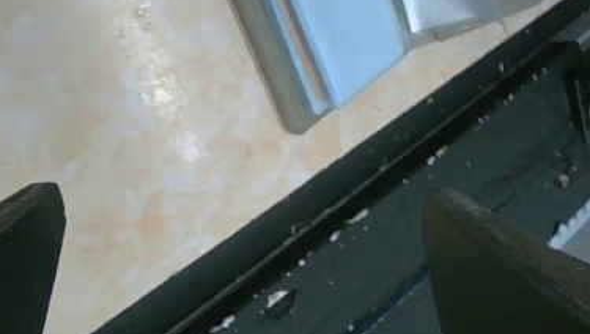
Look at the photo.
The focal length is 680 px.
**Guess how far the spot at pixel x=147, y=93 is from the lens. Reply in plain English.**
Roughly 28.0 centimetres.

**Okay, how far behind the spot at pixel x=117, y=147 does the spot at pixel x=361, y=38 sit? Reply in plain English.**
About 5.1 centimetres further away.

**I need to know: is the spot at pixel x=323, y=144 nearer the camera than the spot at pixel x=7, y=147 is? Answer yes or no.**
No

